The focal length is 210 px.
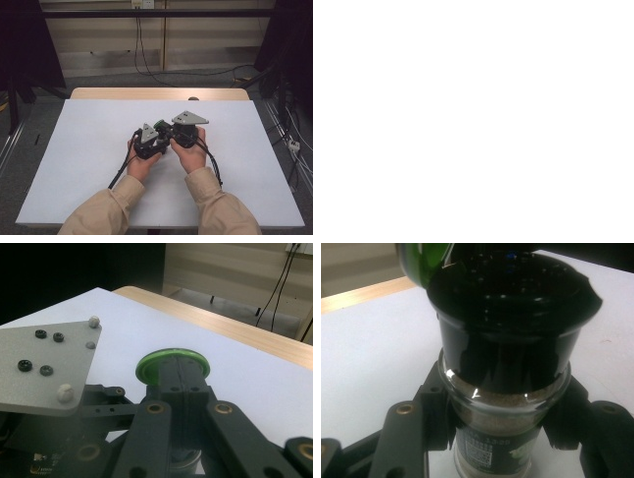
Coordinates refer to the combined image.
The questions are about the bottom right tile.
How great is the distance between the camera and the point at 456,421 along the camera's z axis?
0.075m

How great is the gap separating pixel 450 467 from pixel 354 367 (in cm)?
11.9

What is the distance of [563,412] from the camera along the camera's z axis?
0.071 m

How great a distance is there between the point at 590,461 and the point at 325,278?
145.5 cm

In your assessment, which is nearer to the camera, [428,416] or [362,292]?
[428,416]

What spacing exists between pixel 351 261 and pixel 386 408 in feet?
4.451

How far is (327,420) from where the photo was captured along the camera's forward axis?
0.455ft

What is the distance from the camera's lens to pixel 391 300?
271mm

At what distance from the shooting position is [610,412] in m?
0.064

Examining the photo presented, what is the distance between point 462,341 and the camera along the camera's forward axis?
4.9 cm

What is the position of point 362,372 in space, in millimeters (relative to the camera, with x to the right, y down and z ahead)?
(-94, 10, 173)

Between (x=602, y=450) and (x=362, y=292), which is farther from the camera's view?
(x=362, y=292)

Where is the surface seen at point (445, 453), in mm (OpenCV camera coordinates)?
(-18, 54, 123)

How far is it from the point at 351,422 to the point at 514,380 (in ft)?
0.430

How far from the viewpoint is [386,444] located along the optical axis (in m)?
0.053

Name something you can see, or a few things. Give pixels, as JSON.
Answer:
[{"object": "glass spice jar", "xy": [497, 438]}]

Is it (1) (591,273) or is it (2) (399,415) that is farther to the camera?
(1) (591,273)

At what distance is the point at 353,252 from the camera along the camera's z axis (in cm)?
116.7
